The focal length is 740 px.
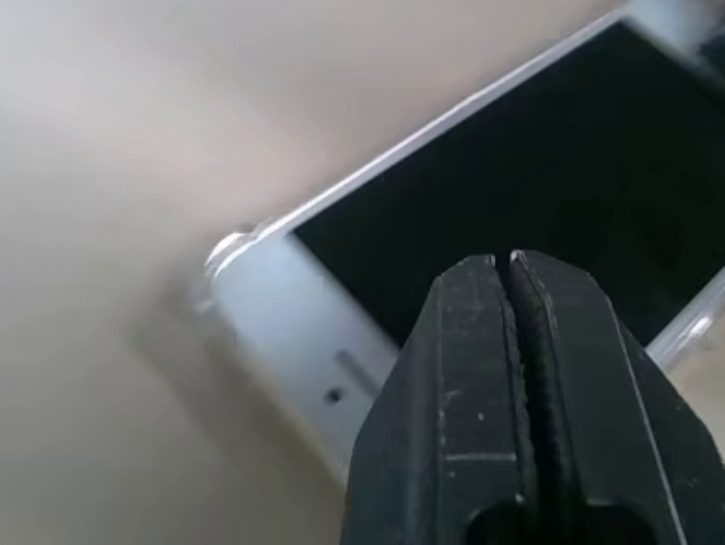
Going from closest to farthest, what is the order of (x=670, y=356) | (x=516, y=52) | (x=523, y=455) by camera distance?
(x=523, y=455)
(x=670, y=356)
(x=516, y=52)

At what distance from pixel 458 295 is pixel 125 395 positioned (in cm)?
6.0

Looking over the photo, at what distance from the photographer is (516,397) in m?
0.06

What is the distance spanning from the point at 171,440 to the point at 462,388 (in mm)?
64

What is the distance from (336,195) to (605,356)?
6.0 cm

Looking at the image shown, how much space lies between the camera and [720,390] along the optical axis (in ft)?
0.41

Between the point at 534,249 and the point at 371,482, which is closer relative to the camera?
the point at 371,482

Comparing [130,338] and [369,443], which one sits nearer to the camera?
[369,443]

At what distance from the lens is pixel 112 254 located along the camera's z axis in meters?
0.13

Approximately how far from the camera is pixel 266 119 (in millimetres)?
142

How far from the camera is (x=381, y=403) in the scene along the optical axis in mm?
70

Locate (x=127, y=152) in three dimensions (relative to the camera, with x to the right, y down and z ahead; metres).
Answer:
(-0.043, -0.022, 0.138)

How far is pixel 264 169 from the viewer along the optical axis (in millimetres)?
136

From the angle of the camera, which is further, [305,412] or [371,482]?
[305,412]

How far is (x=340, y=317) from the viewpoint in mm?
118

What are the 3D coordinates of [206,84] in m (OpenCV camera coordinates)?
(-0.030, -0.037, 0.146)

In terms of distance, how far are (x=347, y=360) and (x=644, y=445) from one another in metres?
0.06

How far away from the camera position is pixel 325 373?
114mm

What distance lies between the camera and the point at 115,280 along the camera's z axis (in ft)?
0.41

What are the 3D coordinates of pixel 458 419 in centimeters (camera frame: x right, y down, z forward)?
(0.8, 1.2, 6.2)

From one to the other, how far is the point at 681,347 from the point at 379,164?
5.4 cm

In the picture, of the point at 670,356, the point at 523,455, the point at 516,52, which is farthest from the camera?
the point at 516,52

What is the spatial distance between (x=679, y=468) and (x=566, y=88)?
94mm
